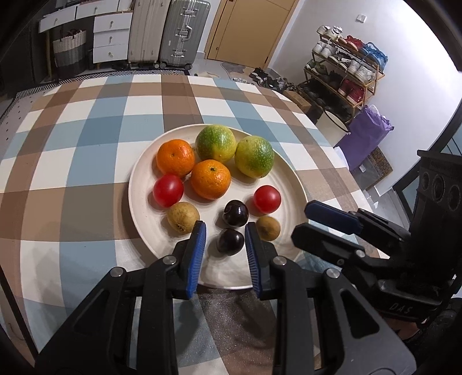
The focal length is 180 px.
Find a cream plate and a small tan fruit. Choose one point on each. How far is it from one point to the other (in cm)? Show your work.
Cream plate: pixel (227, 272), depth ≈ 14.7 cm
Small tan fruit: pixel (182, 215), depth ≈ 14.4 cm
Gap in the image plane ≈ 6.6 cm
Depth gap = 14.7 - 14.4 = 0.3 cm
Straight-line distance = sqrt(gap in the image plane^2 + depth gap^2) = sqrt(6.6^2 + 0.3^2) = 6.6 cm
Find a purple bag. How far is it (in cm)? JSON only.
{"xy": [369, 128], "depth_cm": 95.0}
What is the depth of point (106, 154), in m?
0.19
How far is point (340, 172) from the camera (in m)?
0.33
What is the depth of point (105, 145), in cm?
19.4
